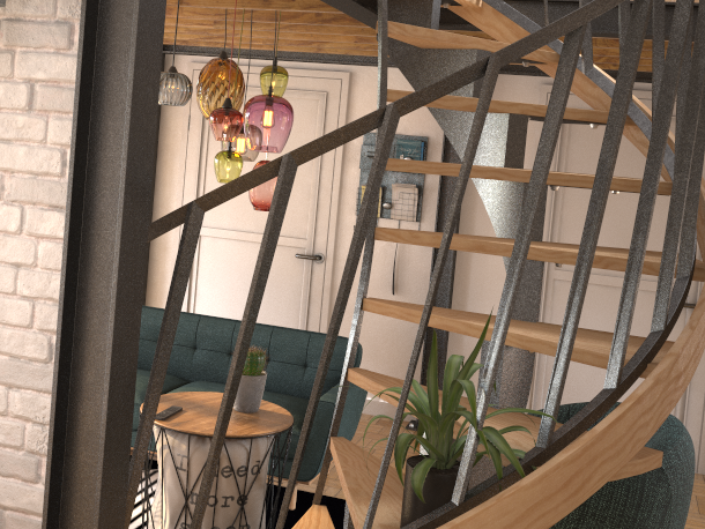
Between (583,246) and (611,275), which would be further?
(611,275)

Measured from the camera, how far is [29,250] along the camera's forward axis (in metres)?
2.31

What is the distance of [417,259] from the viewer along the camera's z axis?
272 inches

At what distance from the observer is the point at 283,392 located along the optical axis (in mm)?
5644

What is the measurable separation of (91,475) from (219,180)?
7.79ft

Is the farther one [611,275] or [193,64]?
[193,64]

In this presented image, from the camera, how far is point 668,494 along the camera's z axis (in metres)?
3.48

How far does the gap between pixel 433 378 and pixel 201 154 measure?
4931mm

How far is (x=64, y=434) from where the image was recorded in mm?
2269

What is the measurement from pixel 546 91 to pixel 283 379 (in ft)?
8.30

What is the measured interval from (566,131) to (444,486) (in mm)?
4395

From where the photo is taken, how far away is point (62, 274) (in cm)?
218

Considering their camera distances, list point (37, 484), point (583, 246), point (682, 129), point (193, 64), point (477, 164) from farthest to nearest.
point (193, 64)
point (477, 164)
point (682, 129)
point (583, 246)
point (37, 484)

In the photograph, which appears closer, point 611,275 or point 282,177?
point 282,177

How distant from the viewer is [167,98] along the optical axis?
4414 millimetres

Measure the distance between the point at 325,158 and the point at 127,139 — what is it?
4894 mm

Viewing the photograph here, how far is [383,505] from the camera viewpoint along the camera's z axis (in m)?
2.80

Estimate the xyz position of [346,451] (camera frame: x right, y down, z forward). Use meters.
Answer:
(-0.02, 0.58, 3.24)

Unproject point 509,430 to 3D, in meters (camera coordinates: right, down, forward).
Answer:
(0.38, 0.41, 2.63)

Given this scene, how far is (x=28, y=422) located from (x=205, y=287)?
4.98 metres

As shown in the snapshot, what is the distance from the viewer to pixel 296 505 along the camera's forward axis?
206 inches

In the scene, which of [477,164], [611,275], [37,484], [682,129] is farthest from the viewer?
[611,275]

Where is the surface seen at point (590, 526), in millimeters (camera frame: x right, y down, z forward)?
(750, 829, 3420)
